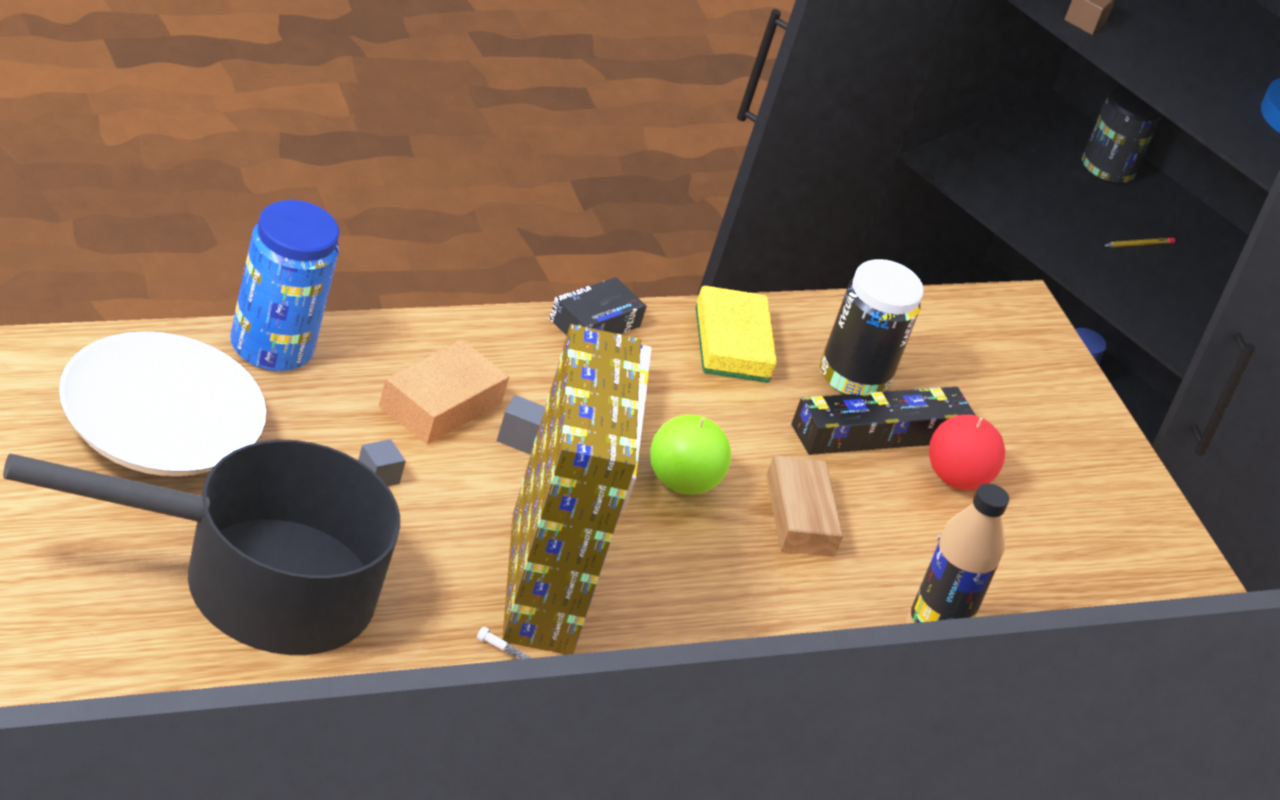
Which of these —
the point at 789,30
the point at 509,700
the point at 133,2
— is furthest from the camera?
the point at 133,2

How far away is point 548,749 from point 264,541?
19.67 inches

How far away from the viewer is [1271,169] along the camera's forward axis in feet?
12.734

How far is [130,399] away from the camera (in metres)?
3.005

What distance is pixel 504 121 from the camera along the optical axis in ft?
15.086

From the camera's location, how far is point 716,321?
3.267 meters

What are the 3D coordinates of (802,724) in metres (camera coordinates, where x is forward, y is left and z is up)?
(2.597, -0.127, -0.253)

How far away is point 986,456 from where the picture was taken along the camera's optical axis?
3166mm

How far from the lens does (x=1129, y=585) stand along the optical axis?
3.162 meters

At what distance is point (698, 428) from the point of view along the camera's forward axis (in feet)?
10.070

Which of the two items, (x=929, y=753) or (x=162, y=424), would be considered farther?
(x=162, y=424)

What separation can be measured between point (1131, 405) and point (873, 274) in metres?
1.309

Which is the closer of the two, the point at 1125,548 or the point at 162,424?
the point at 162,424

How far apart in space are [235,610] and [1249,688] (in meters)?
0.852

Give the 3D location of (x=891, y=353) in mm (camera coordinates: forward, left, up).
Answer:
(3238, -245, 45)

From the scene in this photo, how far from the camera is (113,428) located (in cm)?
297.0

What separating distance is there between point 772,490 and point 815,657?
1.936 ft
